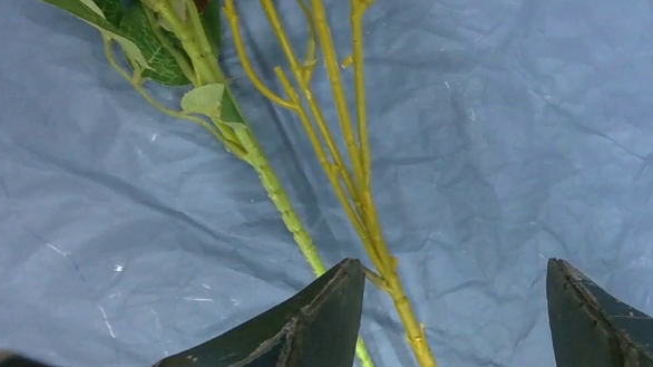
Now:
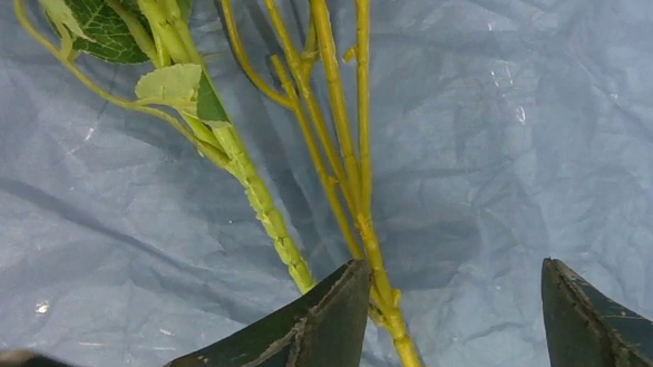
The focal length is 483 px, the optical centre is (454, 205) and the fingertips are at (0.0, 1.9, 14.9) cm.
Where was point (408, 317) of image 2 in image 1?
[402, 279]
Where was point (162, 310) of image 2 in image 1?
[203, 270]
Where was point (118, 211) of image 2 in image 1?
[173, 193]
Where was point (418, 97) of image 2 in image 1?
[390, 103]
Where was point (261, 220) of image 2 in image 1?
[271, 198]
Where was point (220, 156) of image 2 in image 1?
[240, 150]
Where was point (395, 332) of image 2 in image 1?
[395, 294]
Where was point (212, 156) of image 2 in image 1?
[234, 150]
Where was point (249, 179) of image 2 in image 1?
[261, 166]
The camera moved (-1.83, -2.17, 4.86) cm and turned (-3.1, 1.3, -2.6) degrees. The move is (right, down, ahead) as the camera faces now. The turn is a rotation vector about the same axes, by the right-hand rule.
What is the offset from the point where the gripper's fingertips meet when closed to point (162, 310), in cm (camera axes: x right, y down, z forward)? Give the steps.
Same point in image 1: (203, 270)
Lens distortion: small
With the camera's turn undone = (203, 270) rotated by (3.1, -1.3, 2.6) degrees = (188, 232)
Parallax in y = 232 - 310 = -78 px
Pixels from centre = 232 - 205 = 27 px
Depth = (focal length * move down - pixels from centre * move ahead) / parallax = (483 * (-2.17) - 27 * 4.86) / (-78) = (-1048.11 - 131.22) / (-78) = -1179.33 / (-78) = 15.1 cm
Right of the camera = (x - centre x) * depth / focal length = (162 - 454) * 15.1 / 483 = -9.1 cm
Down from the camera = (y - centre y) * depth / focal length = (310 - 205) * 15.1 / 483 = 3.3 cm
Offset = (right, down, depth) - fingertips = (-9.1, 3.3, 15.1) - (0.0, 1.9, 14.9) = (-9.1, 1.4, 0.2) cm
Between the fingers? no
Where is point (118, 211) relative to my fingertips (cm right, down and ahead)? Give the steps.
Same point in image 1: (173, 193)
Lens distortion: small
With the camera's turn undone = (173, 193) rotated by (3.1, -1.3, 2.6) degrees = (159, 153)
Parallax in y = 153 - 211 = -58 px
Pixels from centre = 153 - 205 = -52 px
Depth = (focal length * move down - pixels from centre * move ahead) / parallax = (483 * (-2.17) - (-52) * 4.86) / (-58) = (-1048.11 - (-252.72)) / (-58) = -795.39 / (-58) = 13.7 cm
Right of the camera = (x - centre x) * depth / focal length = (118 - 454) * 13.7 / 483 = -9.5 cm
Down from the camera = (y - centre y) * depth / focal length = (211 - 205) * 13.7 / 483 = 0.2 cm
Offset = (right, down, depth) - fingertips = (-9.5, 0.2, 13.7) - (0.0, 1.9, 14.9) = (-9.5, -1.7, -1.2) cm
Between the fingers? no
